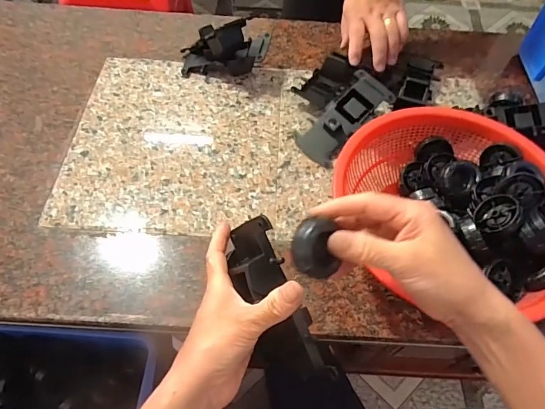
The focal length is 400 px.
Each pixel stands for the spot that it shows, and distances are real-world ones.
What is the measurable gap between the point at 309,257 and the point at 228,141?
34.4 centimetres

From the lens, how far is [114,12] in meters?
0.751

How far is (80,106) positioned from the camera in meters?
0.614

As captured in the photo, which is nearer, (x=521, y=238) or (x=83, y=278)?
(x=521, y=238)

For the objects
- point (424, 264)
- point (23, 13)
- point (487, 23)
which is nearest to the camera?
point (424, 264)

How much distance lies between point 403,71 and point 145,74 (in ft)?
1.394

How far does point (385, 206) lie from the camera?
11.73 inches

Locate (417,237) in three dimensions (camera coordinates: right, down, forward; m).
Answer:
(0.107, 0.024, 0.292)

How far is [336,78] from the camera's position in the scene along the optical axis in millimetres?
637

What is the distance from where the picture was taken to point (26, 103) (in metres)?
0.616

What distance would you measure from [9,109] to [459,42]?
77.6cm

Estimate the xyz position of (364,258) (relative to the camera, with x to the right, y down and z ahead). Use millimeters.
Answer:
(67, 40, 292)

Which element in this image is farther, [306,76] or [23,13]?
[23,13]

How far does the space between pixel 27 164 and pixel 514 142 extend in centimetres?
63.9

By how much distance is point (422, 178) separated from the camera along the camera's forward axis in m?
0.513

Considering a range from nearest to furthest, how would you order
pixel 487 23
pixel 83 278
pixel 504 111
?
pixel 83 278 → pixel 504 111 → pixel 487 23

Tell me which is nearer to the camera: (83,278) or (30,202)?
(83,278)

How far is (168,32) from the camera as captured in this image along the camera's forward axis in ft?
2.370

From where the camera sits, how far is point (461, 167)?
488 mm

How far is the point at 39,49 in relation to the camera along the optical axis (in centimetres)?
68.2

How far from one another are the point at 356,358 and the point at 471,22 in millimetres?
1752

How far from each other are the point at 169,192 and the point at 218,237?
19.1 cm

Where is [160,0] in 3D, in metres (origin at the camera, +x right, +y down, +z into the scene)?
(-0.300, -0.545, 1.060)
